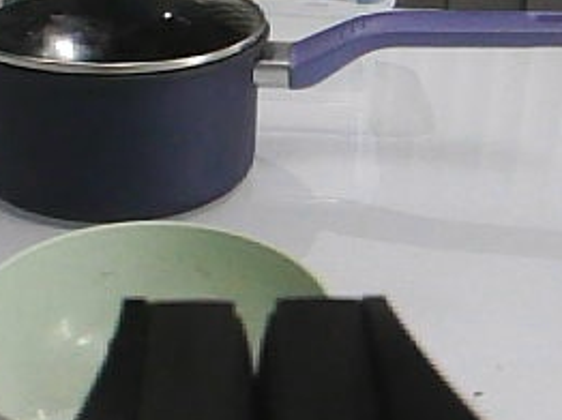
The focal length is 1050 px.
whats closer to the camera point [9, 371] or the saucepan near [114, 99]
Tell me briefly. Of the saucepan near [114, 99] and point [9, 371], the one nearer the lens is point [9, 371].
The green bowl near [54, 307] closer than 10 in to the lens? Nope
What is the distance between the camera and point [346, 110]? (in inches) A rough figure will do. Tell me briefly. The z-distance from the camera to point [346, 110] is 28 in.
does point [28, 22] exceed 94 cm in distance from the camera Nope
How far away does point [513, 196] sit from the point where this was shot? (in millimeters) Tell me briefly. The distance between the lens and point [513, 196] is 610 mm.
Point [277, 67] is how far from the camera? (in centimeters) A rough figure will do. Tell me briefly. Measured from the camera, point [277, 67] is 58 cm away.
